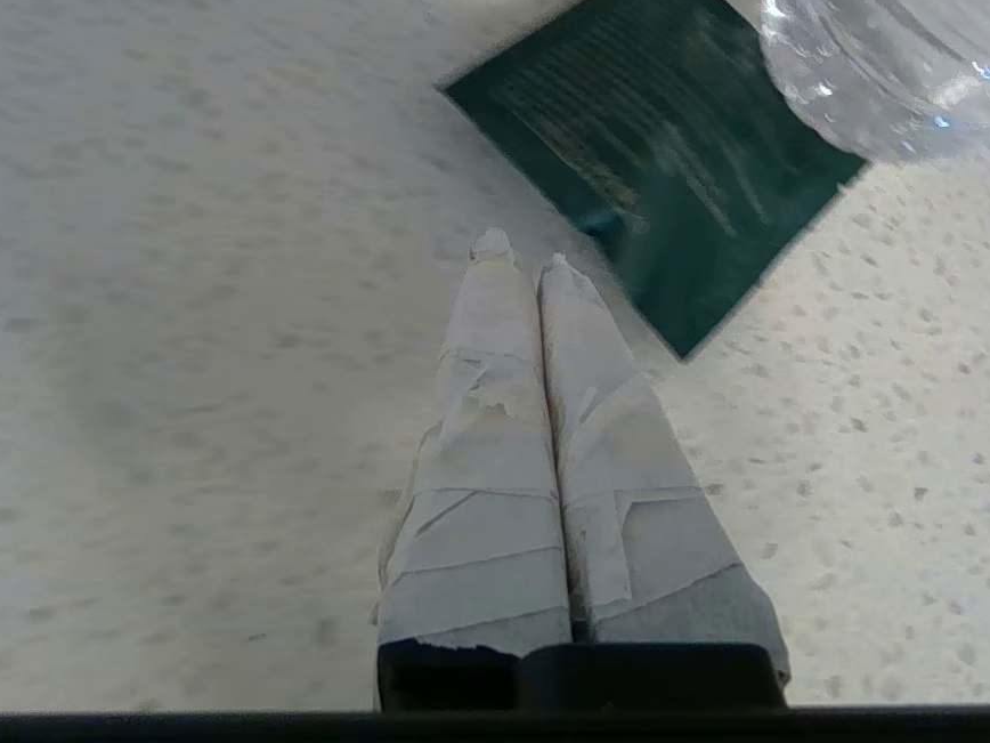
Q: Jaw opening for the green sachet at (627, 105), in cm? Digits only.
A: 7.3
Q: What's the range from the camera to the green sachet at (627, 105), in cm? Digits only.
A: 16.2
